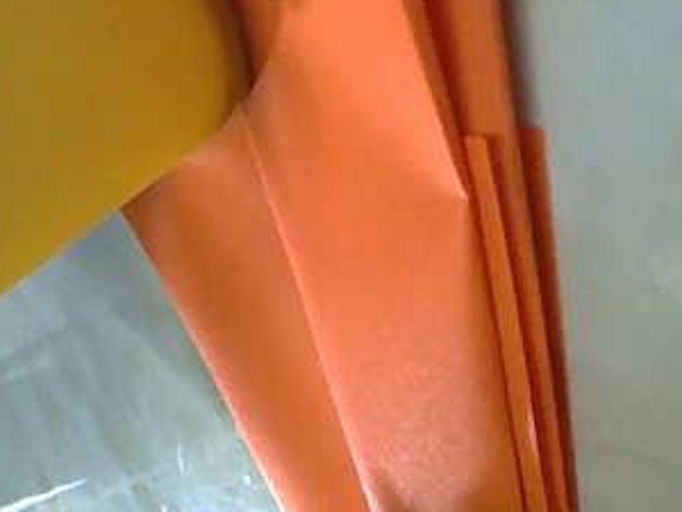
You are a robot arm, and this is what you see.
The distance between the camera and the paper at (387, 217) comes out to 3.0 inches.
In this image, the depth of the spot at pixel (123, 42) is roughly 3.2 inches.
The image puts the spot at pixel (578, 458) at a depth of 2.8 inches.
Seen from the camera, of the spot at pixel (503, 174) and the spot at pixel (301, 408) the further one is the spot at pixel (301, 408).
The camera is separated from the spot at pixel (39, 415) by 9.1 inches.
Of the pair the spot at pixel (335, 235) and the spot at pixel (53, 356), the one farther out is the spot at pixel (53, 356).
